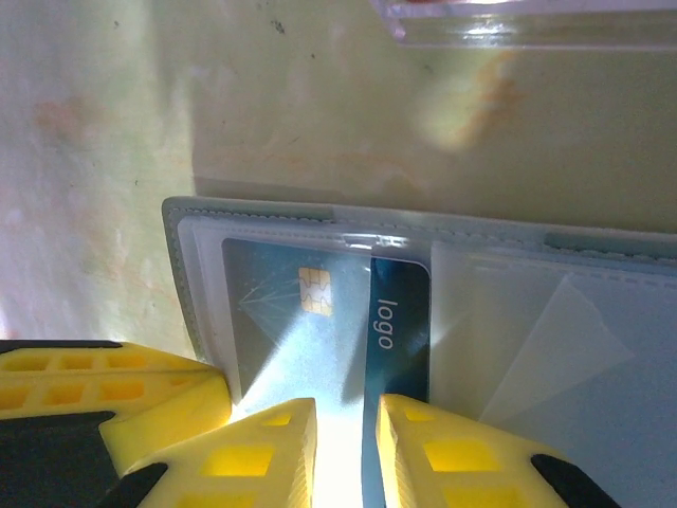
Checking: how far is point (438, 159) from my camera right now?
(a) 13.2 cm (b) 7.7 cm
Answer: b
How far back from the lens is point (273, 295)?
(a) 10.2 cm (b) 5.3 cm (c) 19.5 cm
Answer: a
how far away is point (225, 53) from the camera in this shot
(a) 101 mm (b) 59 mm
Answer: a
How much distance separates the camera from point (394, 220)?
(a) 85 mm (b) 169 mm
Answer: a
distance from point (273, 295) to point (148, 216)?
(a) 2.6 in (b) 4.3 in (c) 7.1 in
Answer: a
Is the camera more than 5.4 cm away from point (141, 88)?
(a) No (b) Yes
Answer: b
